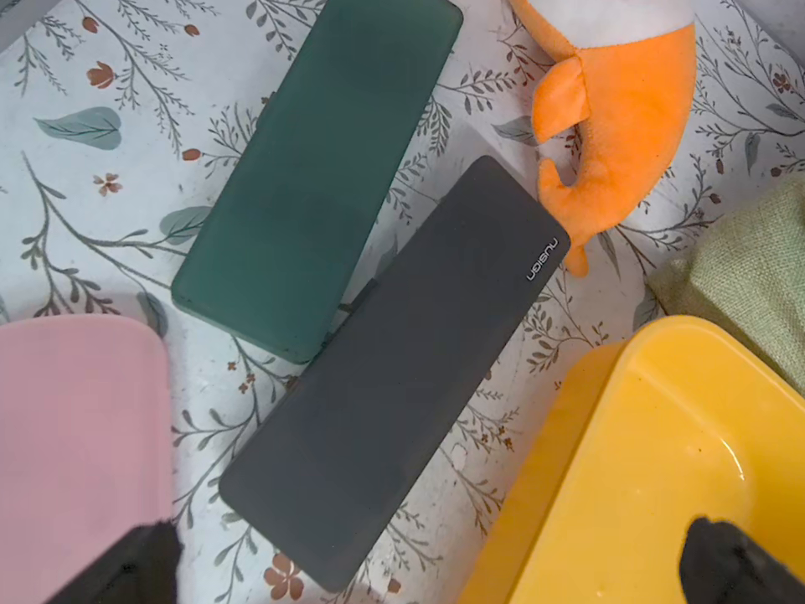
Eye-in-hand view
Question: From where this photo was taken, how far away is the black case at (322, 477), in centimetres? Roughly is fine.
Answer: Looks like 24 cm.

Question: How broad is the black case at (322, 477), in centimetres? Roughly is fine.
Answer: 7 cm or so.

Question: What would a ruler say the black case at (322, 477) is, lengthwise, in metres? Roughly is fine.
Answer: I make the black case at (322, 477) about 0.19 m.

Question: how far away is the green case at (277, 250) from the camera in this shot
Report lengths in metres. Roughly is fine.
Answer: Roughly 0.25 m.

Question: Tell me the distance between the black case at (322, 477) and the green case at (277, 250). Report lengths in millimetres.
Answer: ~93 mm

